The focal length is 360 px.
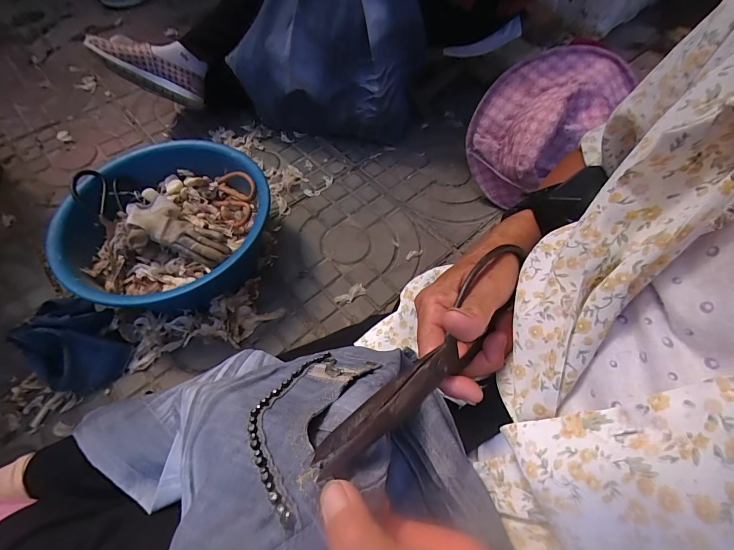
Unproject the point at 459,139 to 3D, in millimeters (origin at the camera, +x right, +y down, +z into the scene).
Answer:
(209, -306, 821)

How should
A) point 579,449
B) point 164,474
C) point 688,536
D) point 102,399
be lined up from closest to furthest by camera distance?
point 688,536 < point 579,449 < point 164,474 < point 102,399

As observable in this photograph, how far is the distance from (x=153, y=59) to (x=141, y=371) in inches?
24.20

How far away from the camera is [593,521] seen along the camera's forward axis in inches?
6.18

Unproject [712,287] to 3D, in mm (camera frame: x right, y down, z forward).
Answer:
(149, 6, 157)

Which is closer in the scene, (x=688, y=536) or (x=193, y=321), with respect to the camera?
(x=688, y=536)

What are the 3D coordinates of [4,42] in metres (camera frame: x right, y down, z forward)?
(-1.061, -0.681, 1.067)

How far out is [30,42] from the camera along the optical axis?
3.443 feet

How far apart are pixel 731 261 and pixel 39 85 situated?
1.379 metres

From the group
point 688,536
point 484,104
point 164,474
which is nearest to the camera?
point 688,536

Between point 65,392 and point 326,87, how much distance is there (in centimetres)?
69.4

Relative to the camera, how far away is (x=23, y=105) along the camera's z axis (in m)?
0.912

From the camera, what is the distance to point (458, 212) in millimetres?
749

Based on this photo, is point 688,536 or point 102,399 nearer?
point 688,536

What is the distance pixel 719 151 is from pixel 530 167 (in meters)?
0.448

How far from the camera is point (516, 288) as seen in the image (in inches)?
9.69

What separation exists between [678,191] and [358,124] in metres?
0.694

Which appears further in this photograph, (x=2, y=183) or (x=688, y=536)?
(x=2, y=183)

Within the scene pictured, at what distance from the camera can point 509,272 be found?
0.249 m

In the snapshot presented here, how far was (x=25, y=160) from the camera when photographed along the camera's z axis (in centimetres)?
81.3

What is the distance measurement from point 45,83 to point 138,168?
1.963ft

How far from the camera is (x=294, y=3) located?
2.121ft

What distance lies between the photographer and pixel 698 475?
0.421ft
